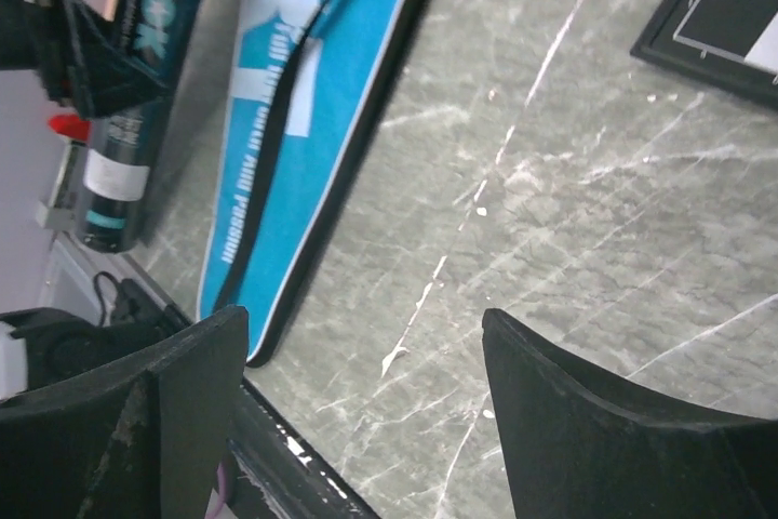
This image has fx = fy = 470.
To get my fingers lined up with the black tube located at column 155, row 22, which way and how far do I move sideways?
Options: right: 0.206 metres | left: 0.206 metres
left: 0.206 metres
Distance from the jaw tips to the black tube located at column 155, row 22 along the approach axis?
Options: 0.363 metres | 0.578 metres | 0.228 metres
0.363 metres
